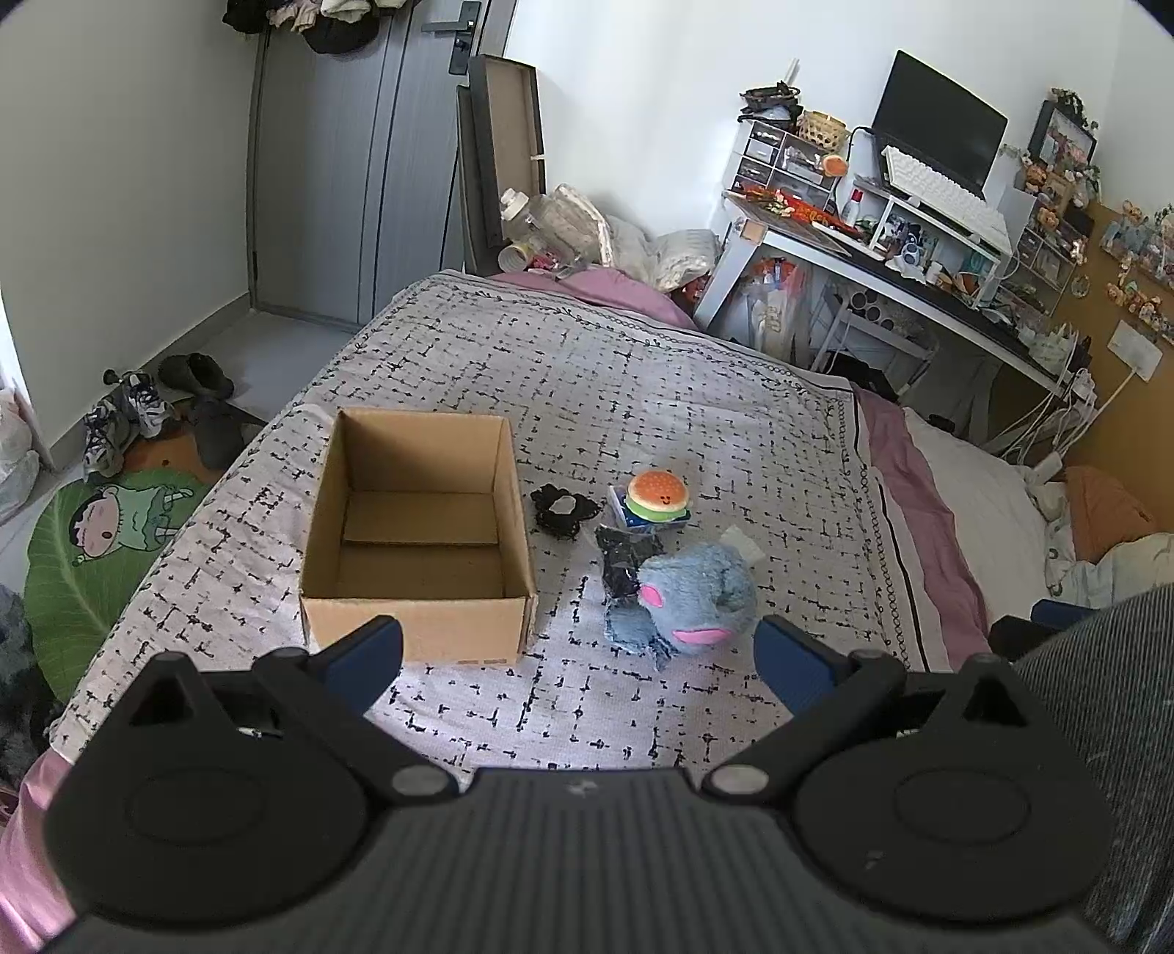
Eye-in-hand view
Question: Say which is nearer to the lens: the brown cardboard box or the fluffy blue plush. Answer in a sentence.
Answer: From the camera's viewpoint, the closer of the brown cardboard box and the fluffy blue plush is the fluffy blue plush.

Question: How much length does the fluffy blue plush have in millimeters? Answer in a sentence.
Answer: Physically, the fluffy blue plush is about 124 millimetres in length.

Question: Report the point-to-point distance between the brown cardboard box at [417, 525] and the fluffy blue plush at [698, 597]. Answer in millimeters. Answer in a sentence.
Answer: Taking depth into account, the brown cardboard box at [417, 525] and the fluffy blue plush at [698, 597] are 256 millimetres apart.

